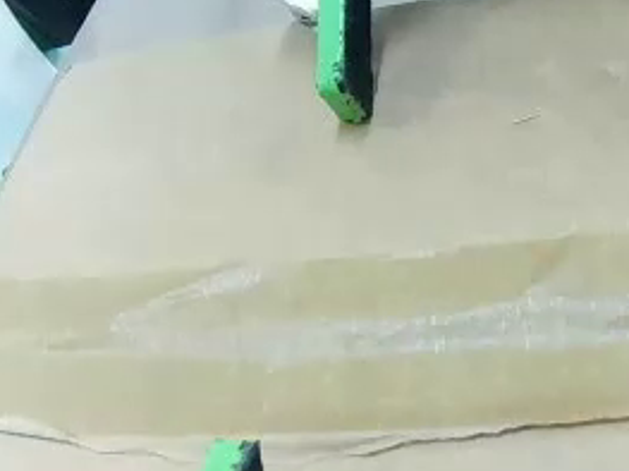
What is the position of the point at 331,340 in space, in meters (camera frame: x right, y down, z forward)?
(0.003, 0.023, 0.191)

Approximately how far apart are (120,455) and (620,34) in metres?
0.171

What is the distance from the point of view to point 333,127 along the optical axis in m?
0.223

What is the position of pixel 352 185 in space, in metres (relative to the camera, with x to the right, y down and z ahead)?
(0.009, -0.012, 0.200)

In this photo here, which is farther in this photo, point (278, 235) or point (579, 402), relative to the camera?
point (278, 235)

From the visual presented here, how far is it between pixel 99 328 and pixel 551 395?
3.95 inches

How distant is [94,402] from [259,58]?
0.413 ft

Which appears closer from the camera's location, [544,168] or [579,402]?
[579,402]

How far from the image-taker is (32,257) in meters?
0.216

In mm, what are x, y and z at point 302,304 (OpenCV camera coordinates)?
(-3, 16, 197)

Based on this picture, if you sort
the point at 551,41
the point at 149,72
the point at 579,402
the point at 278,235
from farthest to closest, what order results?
1. the point at 149,72
2. the point at 551,41
3. the point at 278,235
4. the point at 579,402

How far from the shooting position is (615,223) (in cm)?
18.7

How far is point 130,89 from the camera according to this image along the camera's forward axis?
275 mm

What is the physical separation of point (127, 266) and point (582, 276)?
10.5 cm

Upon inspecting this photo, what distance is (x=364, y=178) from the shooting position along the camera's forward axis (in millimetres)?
201

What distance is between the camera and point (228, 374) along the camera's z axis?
18.7 cm

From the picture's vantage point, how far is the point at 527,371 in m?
0.171

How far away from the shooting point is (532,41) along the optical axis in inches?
9.27

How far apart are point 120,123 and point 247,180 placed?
56 mm

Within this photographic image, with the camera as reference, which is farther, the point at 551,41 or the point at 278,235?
the point at 551,41

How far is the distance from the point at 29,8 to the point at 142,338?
1.939m

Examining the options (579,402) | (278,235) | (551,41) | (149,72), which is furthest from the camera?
(149,72)

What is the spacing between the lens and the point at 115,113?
259 millimetres
